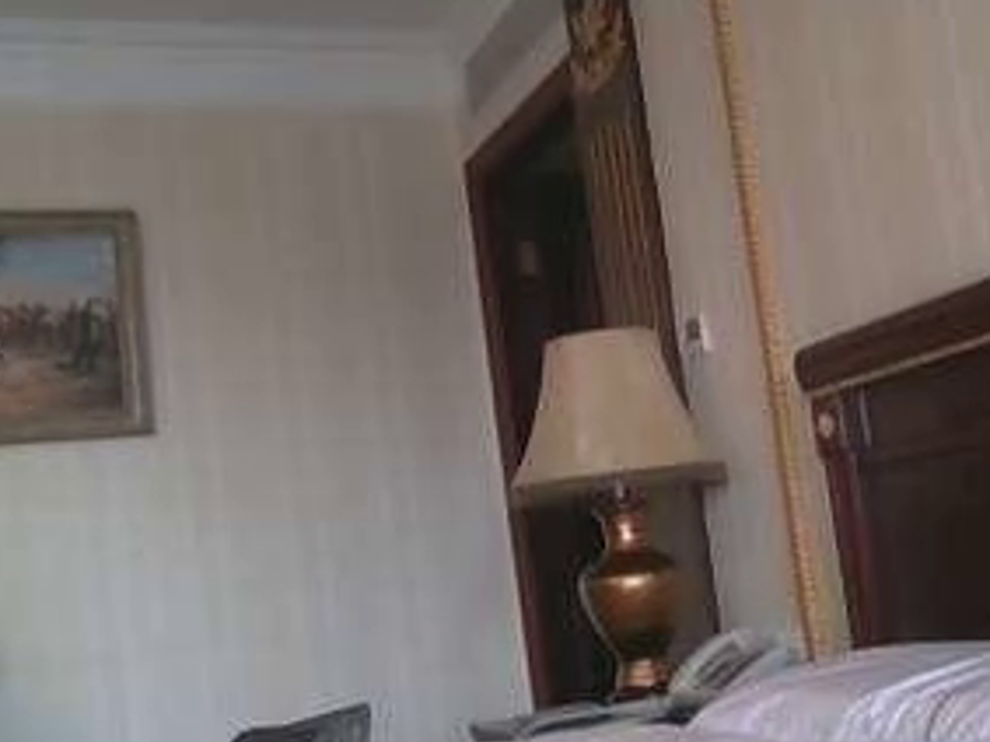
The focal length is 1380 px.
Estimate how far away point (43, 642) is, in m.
3.478
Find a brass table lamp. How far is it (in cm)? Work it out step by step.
Position in the image: (613, 435)
Edge pixels: (550, 345), (677, 602)
Apparent size = sqrt((677 - 550)^2 + (602 - 345)^2) = 287 px
Physical size: about 57.5 cm
Distance = focal length * physical size / apparent size = 1380 * 57.5 / 287 = 276.5 cm
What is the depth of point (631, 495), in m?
2.746
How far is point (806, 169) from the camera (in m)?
2.472
